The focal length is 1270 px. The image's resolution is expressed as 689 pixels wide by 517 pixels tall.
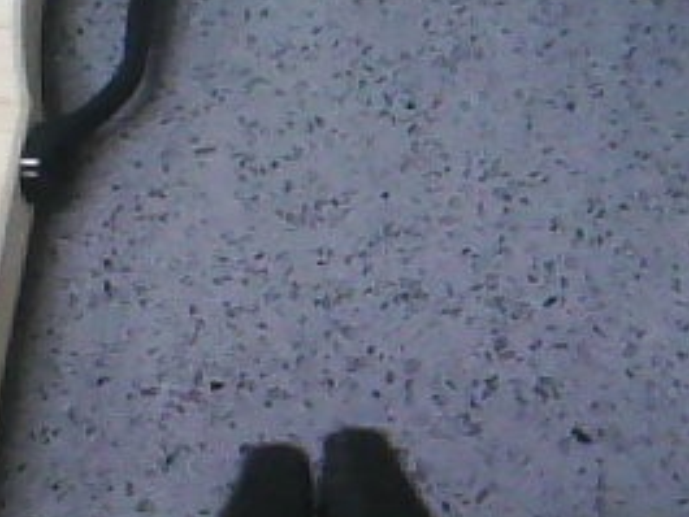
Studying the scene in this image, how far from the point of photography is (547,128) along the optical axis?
279 mm

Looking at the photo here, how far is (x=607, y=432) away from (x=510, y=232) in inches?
1.82

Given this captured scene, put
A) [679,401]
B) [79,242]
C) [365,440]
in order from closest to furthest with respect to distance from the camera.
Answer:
[365,440] < [679,401] < [79,242]

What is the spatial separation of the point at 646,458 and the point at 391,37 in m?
0.110

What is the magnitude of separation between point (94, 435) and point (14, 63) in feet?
0.270

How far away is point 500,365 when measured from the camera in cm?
25.7

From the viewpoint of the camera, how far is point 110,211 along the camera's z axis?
277 mm

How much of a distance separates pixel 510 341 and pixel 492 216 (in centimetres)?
2.8

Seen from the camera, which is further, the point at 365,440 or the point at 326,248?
the point at 326,248

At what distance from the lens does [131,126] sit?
0.285m

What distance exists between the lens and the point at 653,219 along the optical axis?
26.8 centimetres

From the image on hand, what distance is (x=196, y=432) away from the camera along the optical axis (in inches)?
10.03

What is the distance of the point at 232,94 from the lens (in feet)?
0.942

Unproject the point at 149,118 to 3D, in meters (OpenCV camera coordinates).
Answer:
(-0.044, -0.032, 0.286)

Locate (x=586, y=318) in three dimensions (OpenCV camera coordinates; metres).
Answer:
(0.049, 0.012, 0.260)

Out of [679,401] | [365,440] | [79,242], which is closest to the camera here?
[365,440]

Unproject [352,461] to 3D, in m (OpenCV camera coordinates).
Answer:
(0.001, 0.017, 0.110)

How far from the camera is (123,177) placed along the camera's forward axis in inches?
11.02

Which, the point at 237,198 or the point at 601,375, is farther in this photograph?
the point at 237,198

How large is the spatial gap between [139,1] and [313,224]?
0.067 metres

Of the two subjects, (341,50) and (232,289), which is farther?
(341,50)

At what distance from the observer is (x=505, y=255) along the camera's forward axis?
0.267m

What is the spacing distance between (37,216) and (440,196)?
88mm
